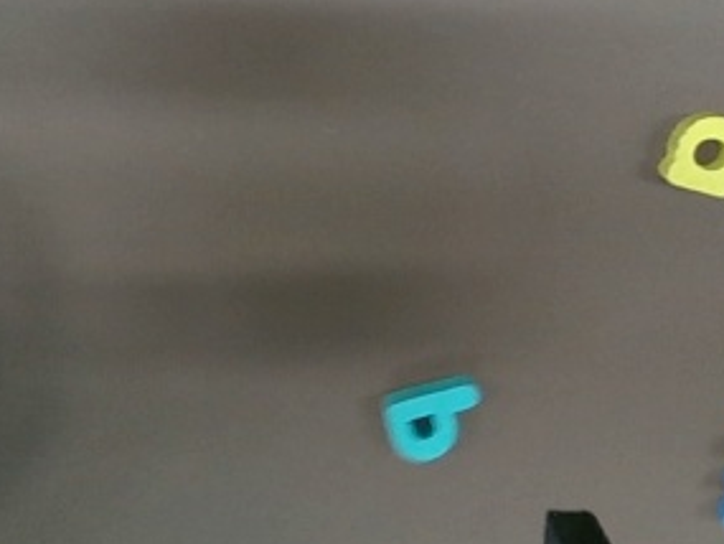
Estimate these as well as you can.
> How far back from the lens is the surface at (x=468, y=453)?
0.354 m
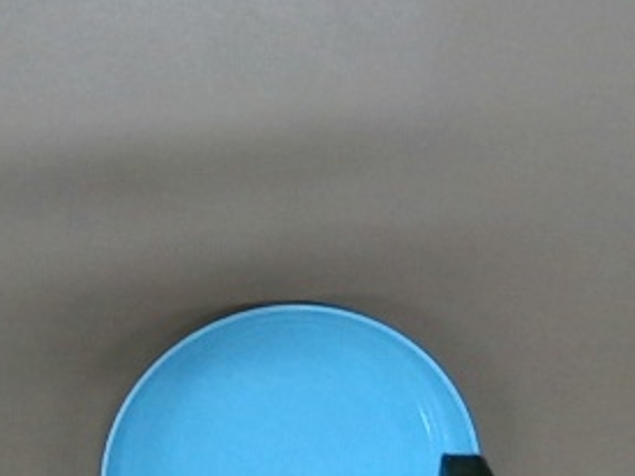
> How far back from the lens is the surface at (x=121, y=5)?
0.437 m
